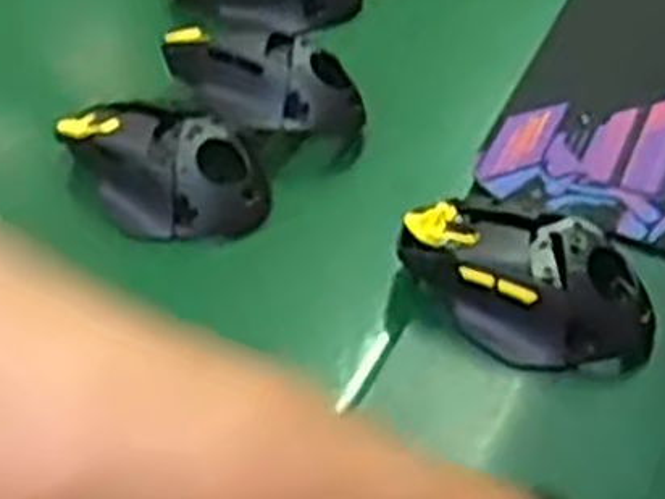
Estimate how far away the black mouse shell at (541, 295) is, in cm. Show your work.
Edge pixels: (401, 264), (654, 311)
Real size ≈ 11.2 cm
Size in pixels = √((654 − 401)² + (311 − 264)²) = 257 px
Focal length ≈ 1190 px
Depth = focal length × real size ÷ size in pixels = 1190 × 11.2 ÷ 257 = 51.9 cm
